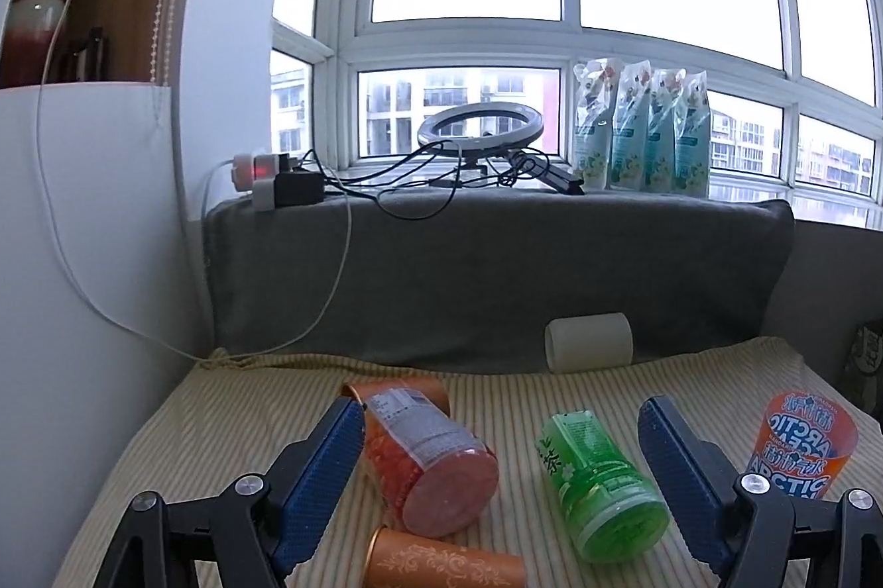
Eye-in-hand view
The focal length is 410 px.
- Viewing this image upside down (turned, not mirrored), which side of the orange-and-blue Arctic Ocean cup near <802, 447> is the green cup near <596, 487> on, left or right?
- right
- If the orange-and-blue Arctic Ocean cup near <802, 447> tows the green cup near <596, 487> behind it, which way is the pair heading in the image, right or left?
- right
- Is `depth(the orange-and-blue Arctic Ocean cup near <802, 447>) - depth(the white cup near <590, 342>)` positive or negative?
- negative
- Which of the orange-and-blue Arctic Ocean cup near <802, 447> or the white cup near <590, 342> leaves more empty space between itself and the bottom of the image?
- the white cup
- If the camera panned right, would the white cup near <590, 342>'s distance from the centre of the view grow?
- no
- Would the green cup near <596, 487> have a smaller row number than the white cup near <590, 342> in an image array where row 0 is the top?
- no
